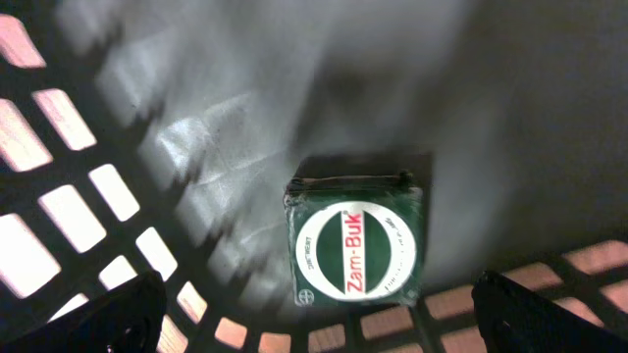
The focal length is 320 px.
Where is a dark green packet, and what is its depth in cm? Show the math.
Pixel: (354, 216)
Edge pixels: (290, 242), (421, 238)
Size in pixels = sqrt((421 - 290)^2 + (242 - 238)^2) = 131 px
Real size: about 6.0 cm
Distance = focal length * real size / size in pixels = 320 * 6.0 / 131 = 14.7 cm
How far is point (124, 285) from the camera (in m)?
0.083
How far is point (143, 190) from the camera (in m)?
0.157
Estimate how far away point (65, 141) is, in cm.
12.7
